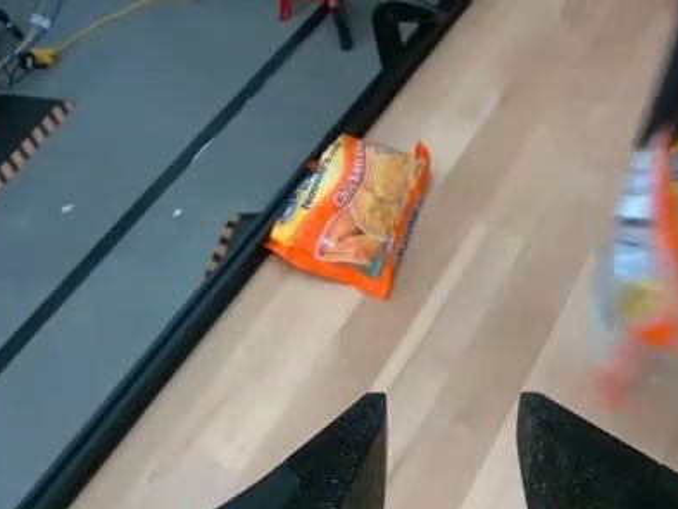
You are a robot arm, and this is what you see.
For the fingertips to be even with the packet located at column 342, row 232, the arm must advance 13.1 inches.
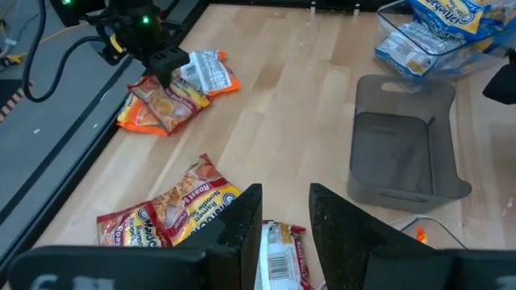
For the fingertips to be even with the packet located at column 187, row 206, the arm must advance 8.9 inches.
